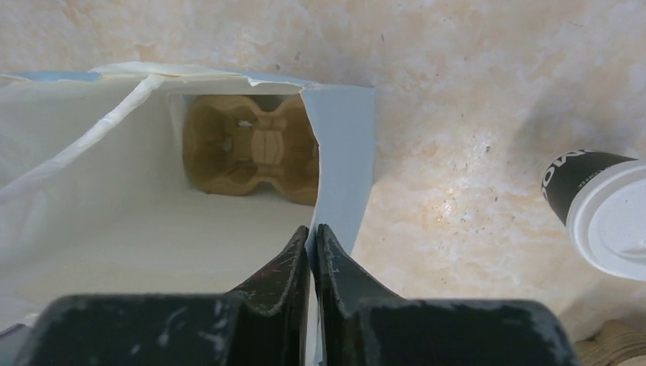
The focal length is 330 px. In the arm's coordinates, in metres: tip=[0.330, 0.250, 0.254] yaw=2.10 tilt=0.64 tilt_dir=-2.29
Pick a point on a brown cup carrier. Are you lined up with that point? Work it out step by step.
Brown cup carrier: at (272, 154)
Going straight down, the gripper lands at: (365, 150)
Error right in the picture ≈ -0.089 m
Error up in the picture ≈ 0.000 m
Picture right, in the arm's axes = (cos(yaw), sin(yaw)) = (cos(2.10), sin(2.10)) = (-0.505, 0.863)
Picture up, in the arm's axes = (-sin(yaw), cos(yaw)) = (-0.863, -0.505)
Move = error right · picture right + error up · picture up = -0.089 · (-0.505, 0.863) + 0.000 · (-0.863, -0.505) = (0.045, -0.077) m
Goal = tip + move = (0.330, 0.250) + (0.045, -0.077) = (0.375, 0.173) m
Length of the move = √(0.045² + (-0.077)²) = 0.089 m
Lined up (within 0.02 m)? 0.089 ≥ 0.02, so no
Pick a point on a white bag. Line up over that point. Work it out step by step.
White bag: at (110, 229)
Going straight down, the gripper lands at: (365, 150)
Error right in the picture ≈ -0.204 m
Error up in the picture ≈ -0.056 m
Picture right, in the arm's axes = (cos(yaw), sin(yaw)) = (cos(2.10), sin(2.10)) = (-0.505, 0.863)
Picture up, in the arm's axes = (-sin(yaw), cos(yaw)) = (-0.863, -0.505)
Move = error right · picture right + error up · picture up = -0.204 · (-0.505, 0.863) + (-0.056) · (-0.863, -0.505) = (0.151, -0.148) m
Goal = tip + move = (0.330, 0.250) + (0.151, -0.148) = (0.481, 0.102) m
Length of the move = √(0.151² + (-0.148)²) = 0.211 m
Lined up before moving (within 0.02 m)? 0.211 ≥ 0.02, so no
